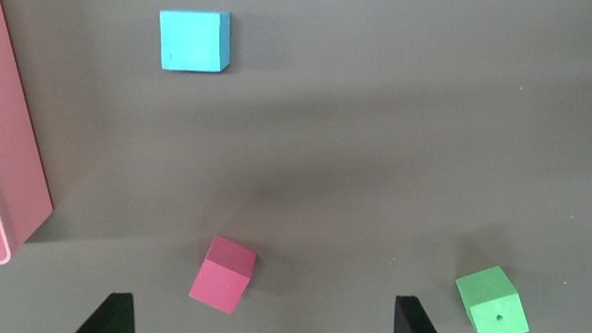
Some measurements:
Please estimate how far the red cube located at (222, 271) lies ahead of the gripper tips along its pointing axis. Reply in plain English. Moving straight along its axis, the tool tip reaches the level of the red cube located at (222, 271) after 35.3 cm.
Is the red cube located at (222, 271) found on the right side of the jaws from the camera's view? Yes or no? no
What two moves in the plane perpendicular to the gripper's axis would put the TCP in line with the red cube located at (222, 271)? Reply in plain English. To center the red cube located at (222, 271) on the tool axis, the gripper moves 7.6 cm to the left and 12.8 cm down.
